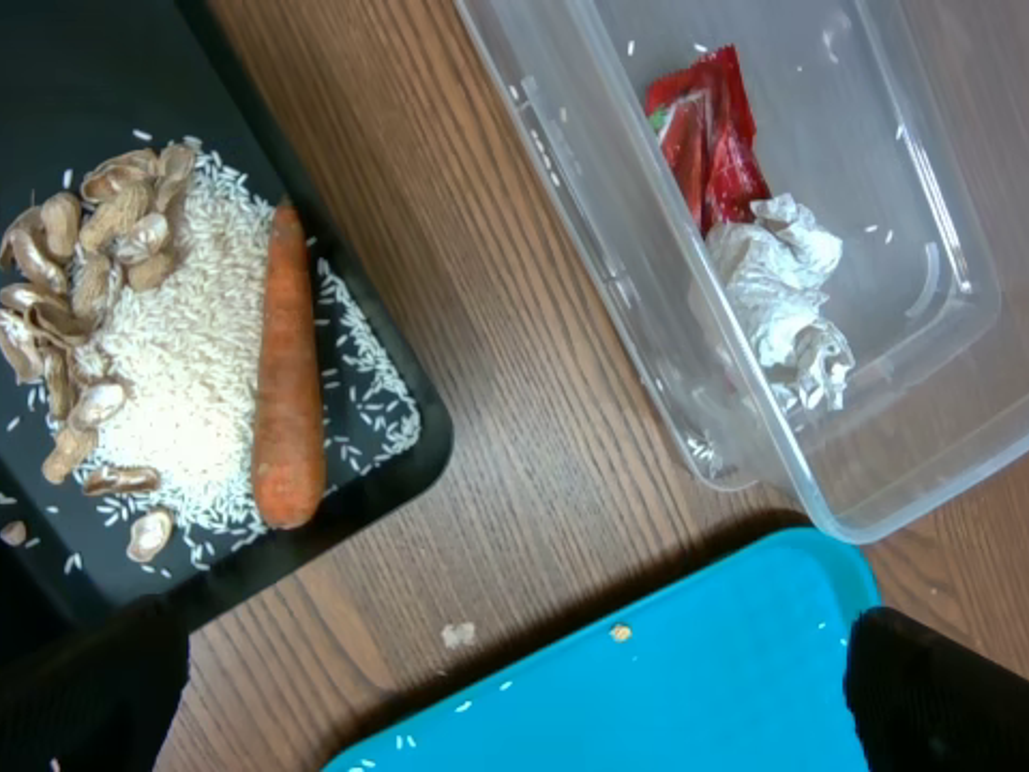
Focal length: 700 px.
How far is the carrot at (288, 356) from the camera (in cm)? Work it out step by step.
True size ≈ 12.4 cm
Edges: (288, 206), (288, 526)
Size in the image = 526 - 206 = 320 px
Depth = focal length * true size / size in the image = 700 * 12.4 / 320 = 27.1 cm
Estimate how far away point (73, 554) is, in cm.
27.8
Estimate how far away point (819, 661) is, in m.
0.366
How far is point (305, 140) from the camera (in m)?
0.281
